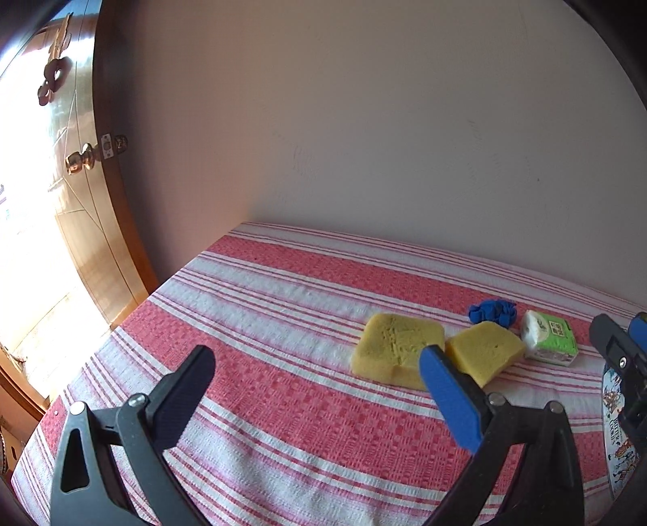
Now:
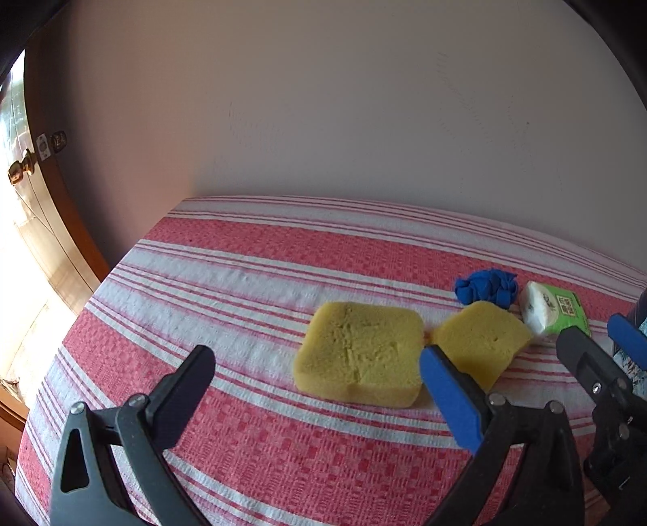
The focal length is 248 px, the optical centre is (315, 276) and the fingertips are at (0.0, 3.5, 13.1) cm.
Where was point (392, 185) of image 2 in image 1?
[424, 231]
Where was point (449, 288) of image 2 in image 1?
[464, 313]
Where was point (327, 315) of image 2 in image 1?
[378, 321]
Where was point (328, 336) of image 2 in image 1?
[379, 334]
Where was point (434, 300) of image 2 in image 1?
[452, 321]
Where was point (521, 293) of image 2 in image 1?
[521, 319]
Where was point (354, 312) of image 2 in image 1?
[397, 320]
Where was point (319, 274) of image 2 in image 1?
[367, 296]
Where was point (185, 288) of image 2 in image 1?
[255, 296]
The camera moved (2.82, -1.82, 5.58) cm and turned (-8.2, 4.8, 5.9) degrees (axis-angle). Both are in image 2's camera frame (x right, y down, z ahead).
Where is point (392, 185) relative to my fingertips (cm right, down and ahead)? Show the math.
Same point in image 1: (424, 231)
Lens distortion: small
Corrected for the turn = (424, 231) rotated by (8.2, -4.8, -5.9) degrees = (397, 185)
Shift in x = 397 − 392 = 5 px, too small to triangulate
Depth by eye ≈ 27.1 cm
Right of the camera ≈ 9.1 cm
Down from the camera ≈ -10.8 cm
Offset = (right, down, depth) − fingertips = (9.1, -10.8, 27.1) − (0.0, 3.5, 13.1) = (9.1, -14.3, 14.0) cm
Between the fingers? no
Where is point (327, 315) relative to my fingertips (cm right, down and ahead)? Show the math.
Same point in image 1: (378, 321)
Lens distortion: small
Corrected for the turn = (378, 321) rotated by (8.2, -4.8, -5.9) degrees = (358, 279)
Shift in y = 279 − 315 = -36 px
Pixels from centre = 279 − 276 = 3 px
Depth = (focal length × move down − pixels from centre × move ahead) ÷ shift = (248 × (-1.82) − 3 × 5.58) ÷ (-36) = (-451.36 − 16.74) ÷ (-36) = -468.1 ÷ (-36) = 13.0 cm
Right of the camera = (x − centre x) × depth ÷ focal length = (327 − 315) × 13.0 ÷ 248 = 0.6 cm
Down from the camera = (y − centre y) × depth ÷ focal length = (315 − 276) × 13.0 ÷ 248 = 2.0 cm
Offset = (right, down, depth) − fingertips = (0.6, 2.0, 13.0) − (0.0, 3.5, 13.1) = (0.6, -1.5, -0.1) cm
Between the fingers? maybe
